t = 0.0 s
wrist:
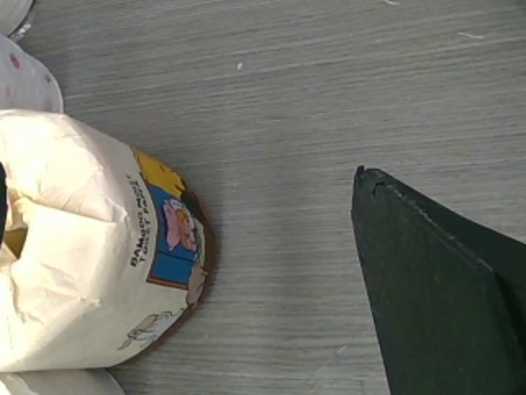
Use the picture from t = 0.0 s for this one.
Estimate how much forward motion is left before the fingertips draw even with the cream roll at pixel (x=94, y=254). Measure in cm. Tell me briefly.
Something like 3.7 centimetres.
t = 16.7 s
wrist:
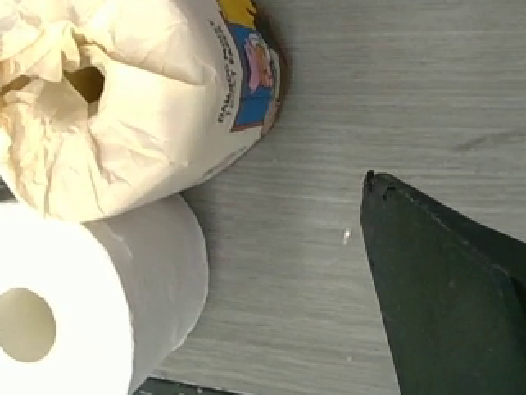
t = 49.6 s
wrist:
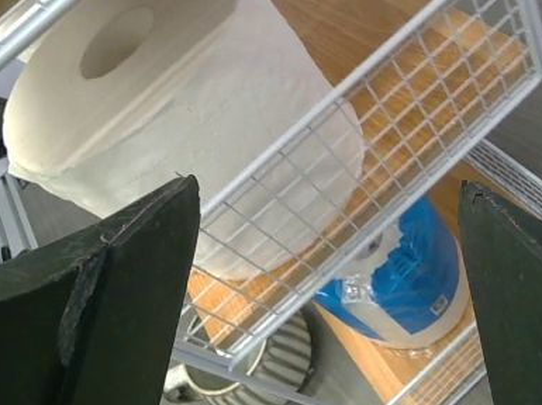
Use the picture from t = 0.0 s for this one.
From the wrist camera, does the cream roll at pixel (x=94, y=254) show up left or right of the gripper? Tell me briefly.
Left!
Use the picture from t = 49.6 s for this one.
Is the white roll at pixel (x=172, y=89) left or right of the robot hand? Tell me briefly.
Hmm, left.
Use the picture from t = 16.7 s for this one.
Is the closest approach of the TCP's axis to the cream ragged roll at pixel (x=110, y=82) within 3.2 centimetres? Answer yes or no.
No.
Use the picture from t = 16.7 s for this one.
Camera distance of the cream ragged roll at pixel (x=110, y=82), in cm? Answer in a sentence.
I'd estimate 24.4 centimetres.
